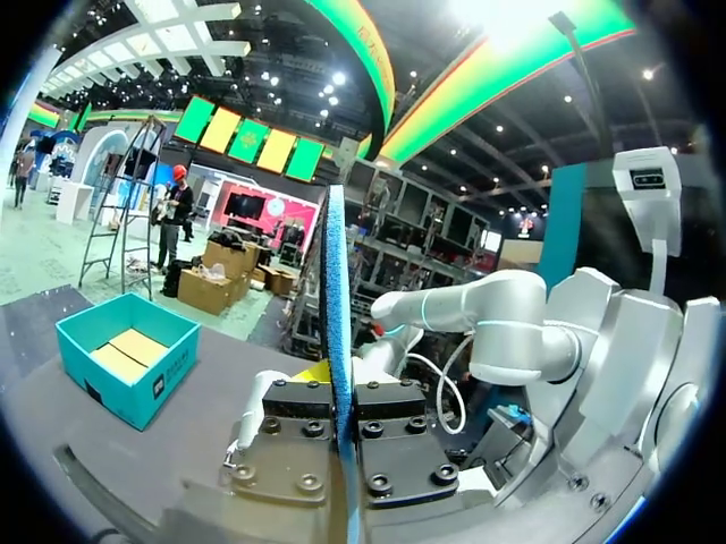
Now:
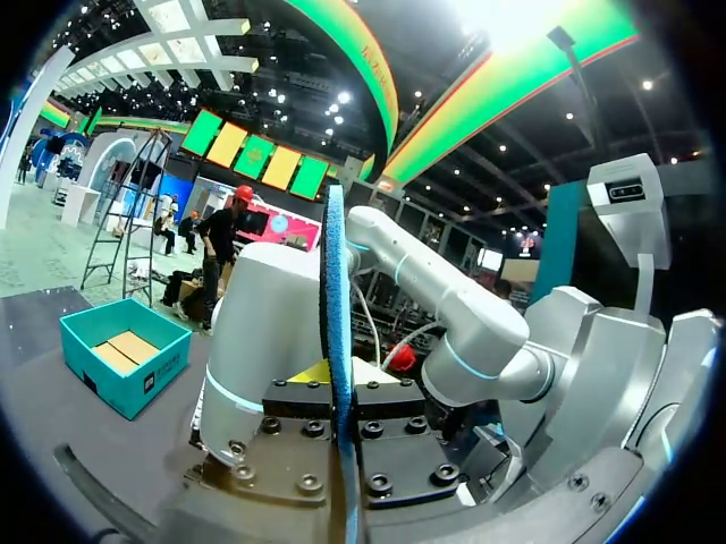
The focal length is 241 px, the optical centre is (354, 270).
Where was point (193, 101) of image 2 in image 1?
[184, 88]
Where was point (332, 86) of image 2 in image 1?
[326, 68]
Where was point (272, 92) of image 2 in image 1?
[265, 75]
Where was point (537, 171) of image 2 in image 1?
[534, 152]
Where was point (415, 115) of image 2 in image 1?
[411, 94]
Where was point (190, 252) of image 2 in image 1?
[187, 240]
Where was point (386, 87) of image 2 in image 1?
[382, 67]
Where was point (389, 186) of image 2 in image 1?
[387, 166]
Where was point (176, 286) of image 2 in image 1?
[175, 275]
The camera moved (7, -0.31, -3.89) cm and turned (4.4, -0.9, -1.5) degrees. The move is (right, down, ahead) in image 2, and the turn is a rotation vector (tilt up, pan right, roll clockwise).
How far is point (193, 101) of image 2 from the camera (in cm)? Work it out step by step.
In image 1: (184, 88)
Lens distortion: too large to triangulate
Depth by eye ≈ 508.4 cm
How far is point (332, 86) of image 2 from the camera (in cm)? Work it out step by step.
In image 1: (326, 68)
Lens distortion: too large to triangulate
Depth by eye ≈ 435.3 cm
